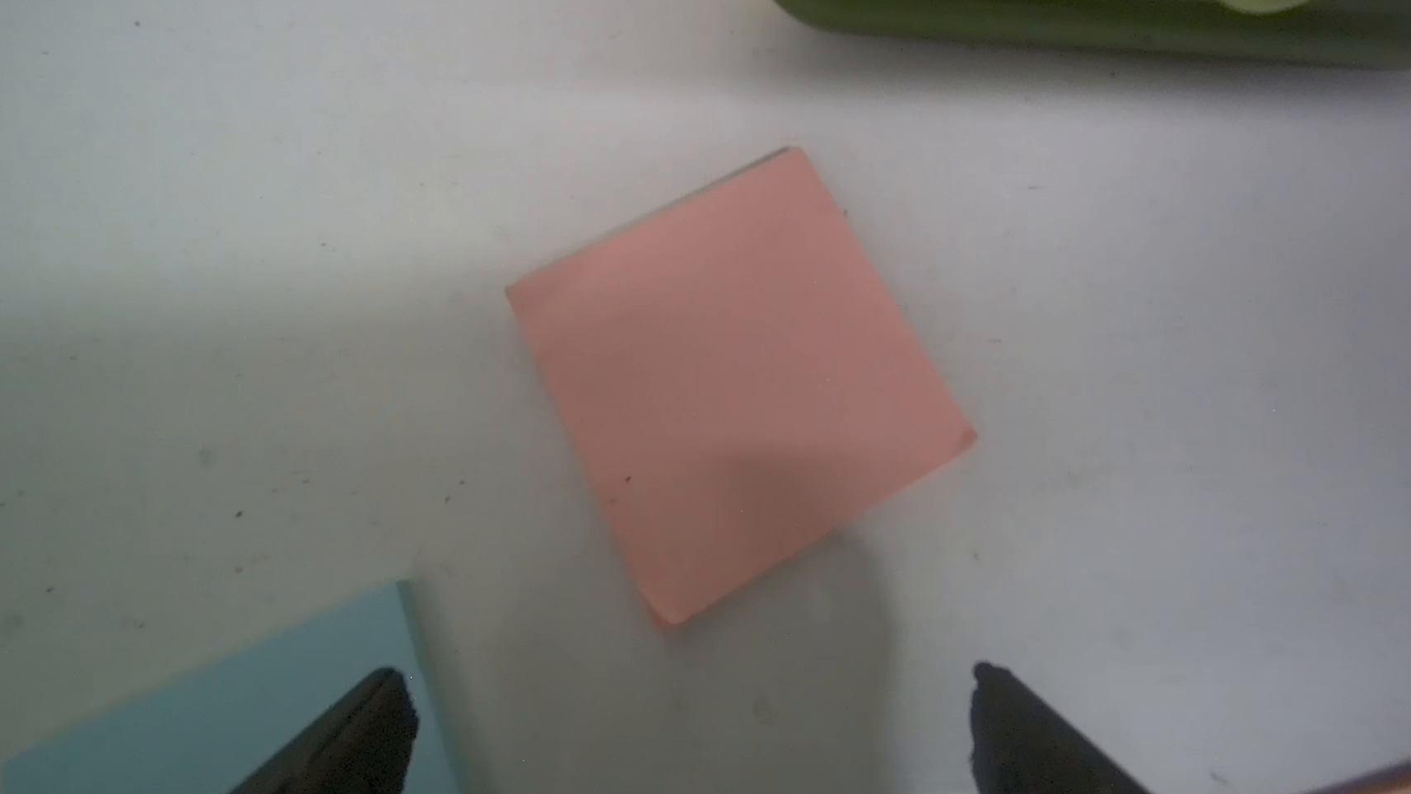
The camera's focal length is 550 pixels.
Query: What would you say the width of the pink sticky note at (752, 398) is? Answer in mm. Reply in plain English.
Result: The pink sticky note at (752, 398) is approximately 78 millimetres in width.
